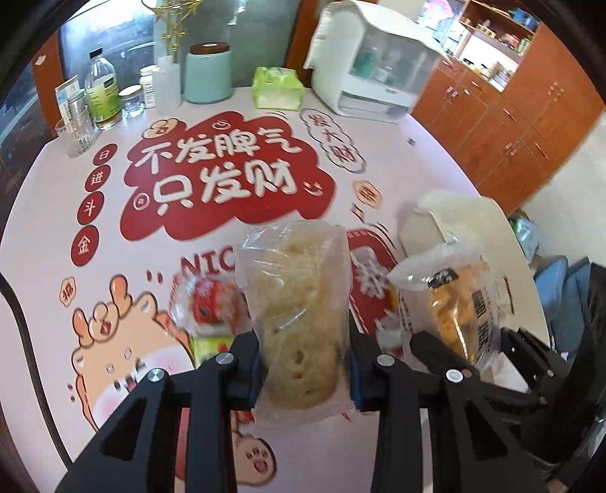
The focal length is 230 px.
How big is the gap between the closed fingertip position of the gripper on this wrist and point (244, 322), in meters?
0.107

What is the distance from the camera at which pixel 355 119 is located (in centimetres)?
48.2

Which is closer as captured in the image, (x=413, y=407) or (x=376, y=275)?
(x=413, y=407)

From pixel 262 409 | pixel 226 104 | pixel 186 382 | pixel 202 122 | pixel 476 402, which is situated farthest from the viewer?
pixel 226 104

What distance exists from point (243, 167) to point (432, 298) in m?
0.310

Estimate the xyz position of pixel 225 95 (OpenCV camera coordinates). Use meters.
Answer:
(-0.170, -0.360, 0.407)

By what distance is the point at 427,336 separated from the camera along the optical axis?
0.389ft

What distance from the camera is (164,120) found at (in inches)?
13.82

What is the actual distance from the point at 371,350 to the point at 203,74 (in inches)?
20.76

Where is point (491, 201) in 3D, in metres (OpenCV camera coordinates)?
(0.366, -0.108, 0.327)

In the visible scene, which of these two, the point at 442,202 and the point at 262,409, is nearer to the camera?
the point at 262,409

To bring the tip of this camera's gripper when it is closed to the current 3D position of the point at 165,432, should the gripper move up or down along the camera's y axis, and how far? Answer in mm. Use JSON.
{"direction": "down", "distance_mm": 20}

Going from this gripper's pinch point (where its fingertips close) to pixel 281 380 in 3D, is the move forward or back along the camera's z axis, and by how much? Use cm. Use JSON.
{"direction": "back", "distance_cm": 3.7}

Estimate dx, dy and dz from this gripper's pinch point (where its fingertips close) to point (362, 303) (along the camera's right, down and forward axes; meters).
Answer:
(0.073, 0.020, 0.140)

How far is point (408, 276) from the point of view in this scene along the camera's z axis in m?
0.138

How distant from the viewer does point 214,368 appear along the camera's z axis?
7.2 centimetres

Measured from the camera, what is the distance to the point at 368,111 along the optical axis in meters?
0.483

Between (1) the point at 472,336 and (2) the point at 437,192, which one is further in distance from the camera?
(2) the point at 437,192

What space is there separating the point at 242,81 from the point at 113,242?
1.677ft

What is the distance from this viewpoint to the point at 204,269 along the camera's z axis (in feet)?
0.803

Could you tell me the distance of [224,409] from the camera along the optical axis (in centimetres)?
5.8

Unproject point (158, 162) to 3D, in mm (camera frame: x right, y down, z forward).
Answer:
(-228, -151, 300)

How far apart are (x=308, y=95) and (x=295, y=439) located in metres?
0.678

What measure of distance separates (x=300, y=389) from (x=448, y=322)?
91 mm

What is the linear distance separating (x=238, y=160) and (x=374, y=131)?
340 mm

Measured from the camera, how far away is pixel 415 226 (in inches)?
11.31

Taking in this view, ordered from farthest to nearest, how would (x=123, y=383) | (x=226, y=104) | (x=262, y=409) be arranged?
(x=226, y=104) > (x=123, y=383) > (x=262, y=409)
